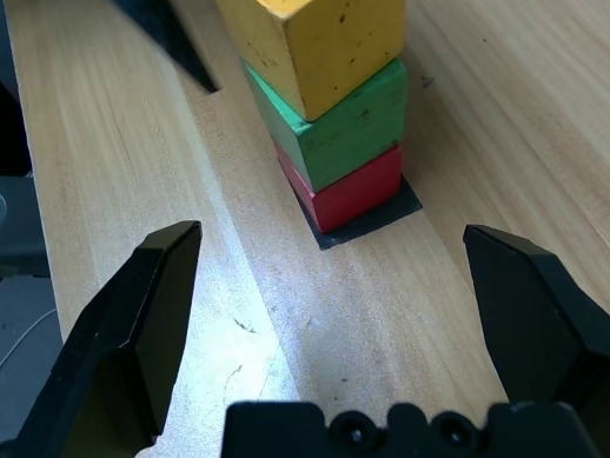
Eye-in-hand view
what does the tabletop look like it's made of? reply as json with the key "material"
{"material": "wood"}
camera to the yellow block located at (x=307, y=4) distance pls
Estimated at 10.6 cm.
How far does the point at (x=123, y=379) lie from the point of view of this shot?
Looks like 8.3 cm.
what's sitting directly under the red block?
a flat black square
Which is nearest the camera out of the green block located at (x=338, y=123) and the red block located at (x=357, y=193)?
Pretty sure it's the green block.
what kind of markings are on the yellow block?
small dark specks
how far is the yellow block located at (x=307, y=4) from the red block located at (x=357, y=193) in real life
That's roughly 9.7 cm.
